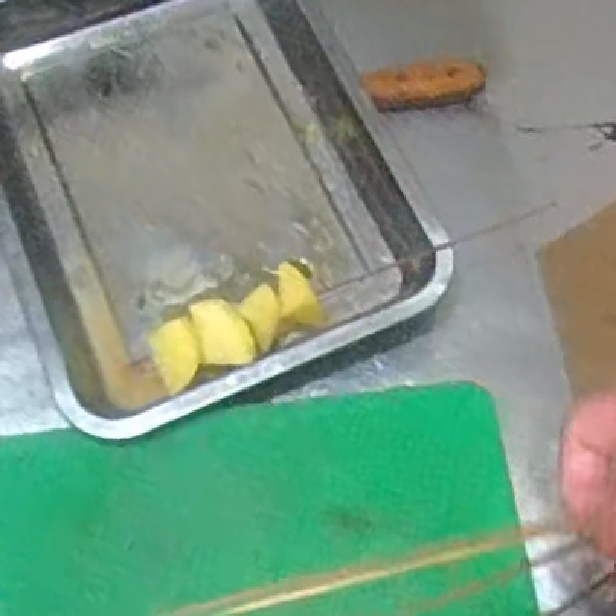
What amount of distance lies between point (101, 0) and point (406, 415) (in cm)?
40.0

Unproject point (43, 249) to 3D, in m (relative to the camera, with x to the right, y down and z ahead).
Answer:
(-0.179, -0.040, 0.703)

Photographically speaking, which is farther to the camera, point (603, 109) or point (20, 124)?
point (603, 109)

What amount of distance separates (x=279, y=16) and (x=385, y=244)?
0.210m

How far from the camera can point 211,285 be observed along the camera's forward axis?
717mm

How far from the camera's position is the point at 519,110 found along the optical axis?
178.3 cm

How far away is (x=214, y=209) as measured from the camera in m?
0.749

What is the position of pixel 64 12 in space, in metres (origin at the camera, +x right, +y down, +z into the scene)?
(-0.187, -0.227, 0.781)

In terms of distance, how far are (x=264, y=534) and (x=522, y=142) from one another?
1257mm

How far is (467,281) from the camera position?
2.424 feet

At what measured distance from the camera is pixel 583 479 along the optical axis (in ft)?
1.276

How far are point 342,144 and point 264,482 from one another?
25.8 cm

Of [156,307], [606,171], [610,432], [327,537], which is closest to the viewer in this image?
[610,432]

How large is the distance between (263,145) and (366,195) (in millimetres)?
96

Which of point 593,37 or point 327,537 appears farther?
point 593,37

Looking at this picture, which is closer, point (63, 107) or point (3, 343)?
point (3, 343)

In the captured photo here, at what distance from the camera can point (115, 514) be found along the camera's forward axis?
629mm

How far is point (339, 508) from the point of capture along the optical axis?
640 millimetres

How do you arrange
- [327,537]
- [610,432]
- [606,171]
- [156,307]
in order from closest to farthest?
[610,432] → [327,537] → [156,307] → [606,171]

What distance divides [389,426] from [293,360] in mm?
75

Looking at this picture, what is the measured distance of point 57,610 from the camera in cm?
61.1

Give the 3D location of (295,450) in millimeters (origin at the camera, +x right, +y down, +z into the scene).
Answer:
(-8, 88, 644)

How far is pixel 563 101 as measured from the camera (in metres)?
1.804
